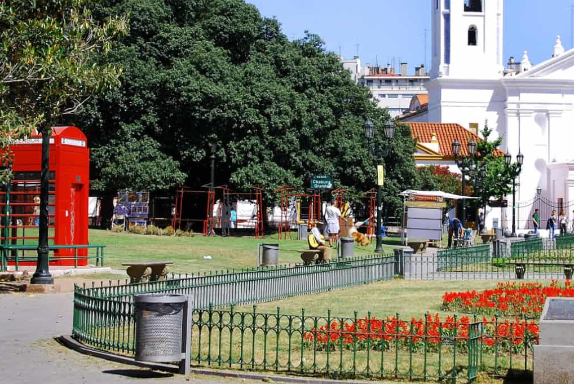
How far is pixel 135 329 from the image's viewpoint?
12.4 meters

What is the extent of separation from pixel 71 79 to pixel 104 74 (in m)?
1.10

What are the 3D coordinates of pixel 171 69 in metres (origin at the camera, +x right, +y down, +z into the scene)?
(-4.60, -4.92, 43.53)

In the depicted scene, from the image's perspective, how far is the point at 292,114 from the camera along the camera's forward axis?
44286 mm

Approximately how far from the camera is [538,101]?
6900 cm

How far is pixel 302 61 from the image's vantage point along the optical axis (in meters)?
48.1

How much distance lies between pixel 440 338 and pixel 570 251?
72.4 ft

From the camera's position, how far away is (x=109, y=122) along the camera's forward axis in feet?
144

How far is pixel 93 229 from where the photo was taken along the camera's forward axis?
4373 centimetres

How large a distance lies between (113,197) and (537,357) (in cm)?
3771

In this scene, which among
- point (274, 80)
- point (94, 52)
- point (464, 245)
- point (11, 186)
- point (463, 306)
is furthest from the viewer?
point (274, 80)

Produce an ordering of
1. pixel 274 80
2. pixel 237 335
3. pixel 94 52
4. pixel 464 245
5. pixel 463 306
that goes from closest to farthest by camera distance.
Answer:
1. pixel 237 335
2. pixel 463 306
3. pixel 94 52
4. pixel 464 245
5. pixel 274 80

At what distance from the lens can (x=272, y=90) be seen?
43.7m

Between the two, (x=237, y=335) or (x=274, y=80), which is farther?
(x=274, y=80)

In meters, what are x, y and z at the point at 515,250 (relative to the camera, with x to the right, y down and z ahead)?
(6.53, 1.68, 30.72)

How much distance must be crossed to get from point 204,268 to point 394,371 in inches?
631

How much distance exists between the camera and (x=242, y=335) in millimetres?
11295

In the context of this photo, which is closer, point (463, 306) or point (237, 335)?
point (237, 335)

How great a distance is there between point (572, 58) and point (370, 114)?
24120 mm

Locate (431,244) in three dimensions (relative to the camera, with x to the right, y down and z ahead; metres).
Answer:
(4.82, 1.76, 35.94)

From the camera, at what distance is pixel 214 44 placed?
46.7 m

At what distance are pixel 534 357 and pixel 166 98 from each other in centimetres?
3415

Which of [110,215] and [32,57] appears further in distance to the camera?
[110,215]
